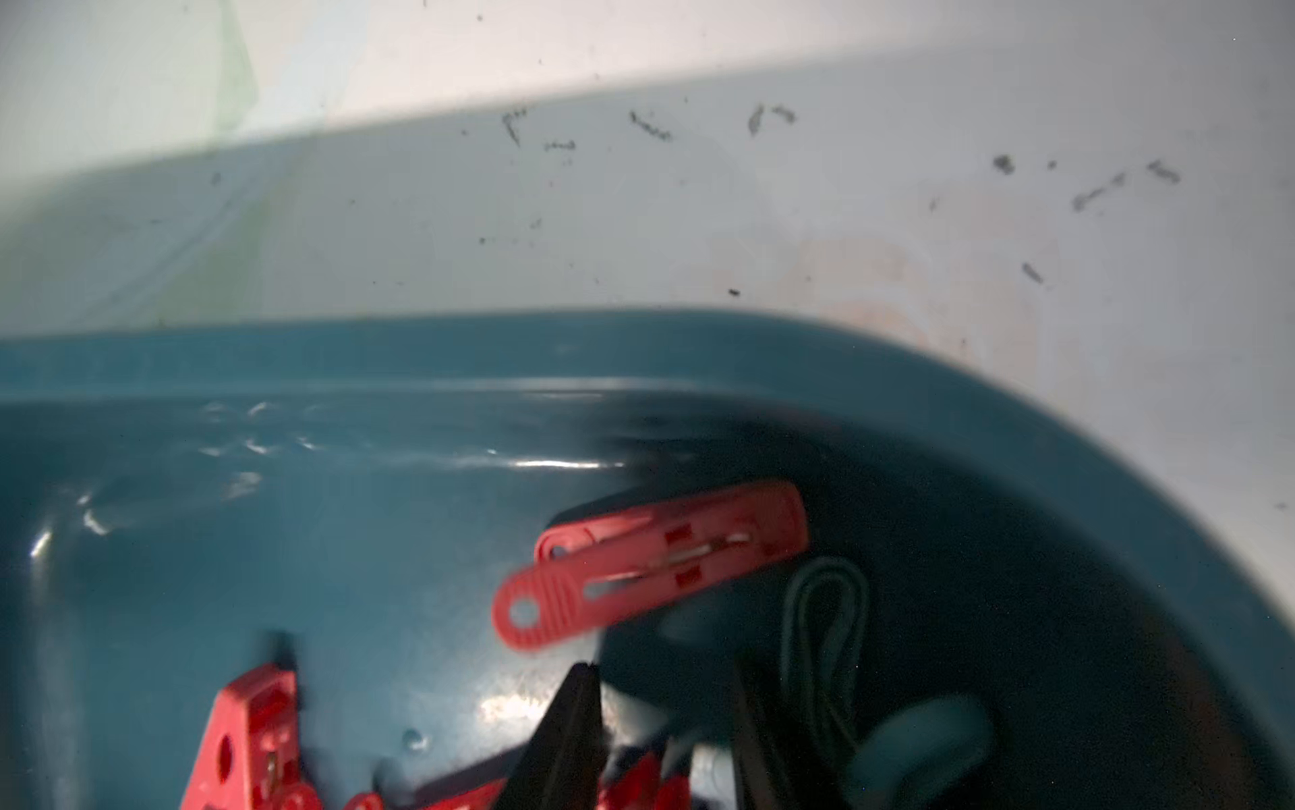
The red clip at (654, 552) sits 3.7 inches from the camera.
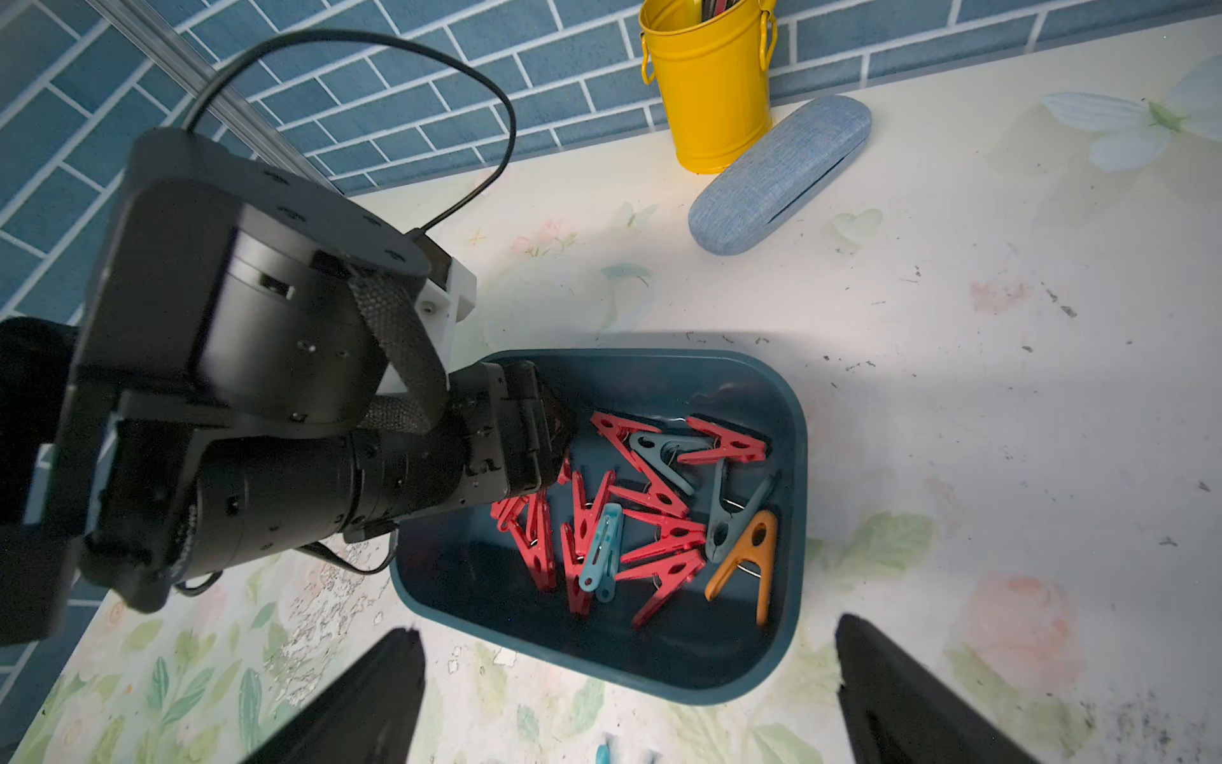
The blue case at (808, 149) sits 13.1 inches from the camera.
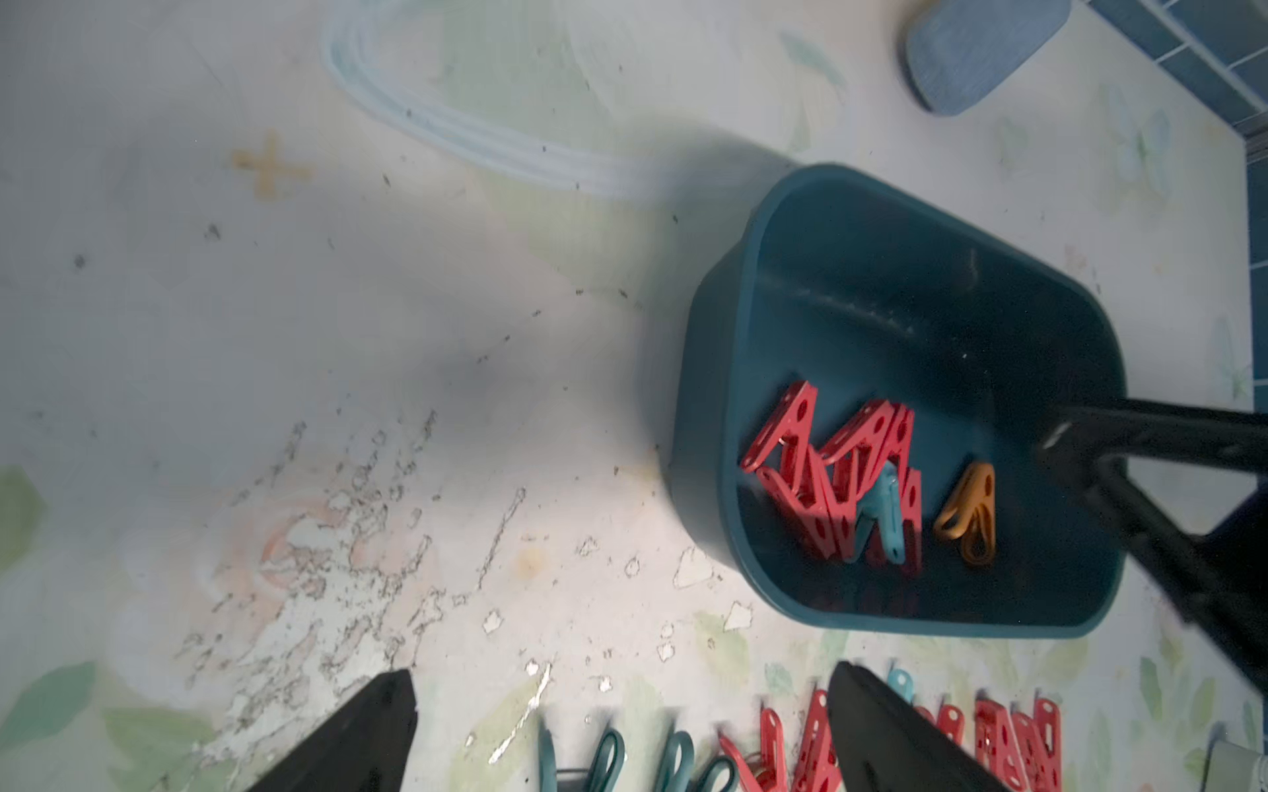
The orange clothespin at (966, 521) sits 10.0 inches from the camera.
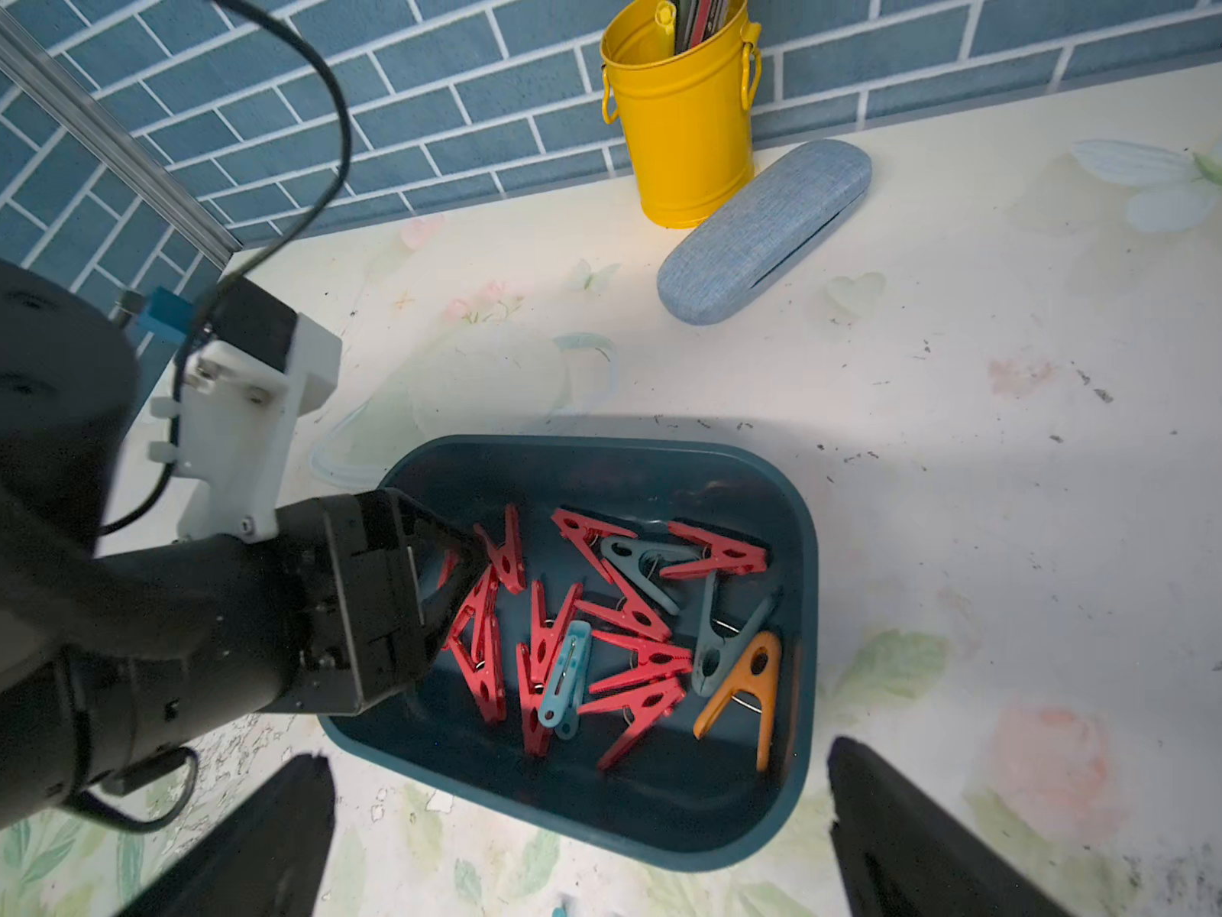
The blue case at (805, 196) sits 13.5 inches from the camera.
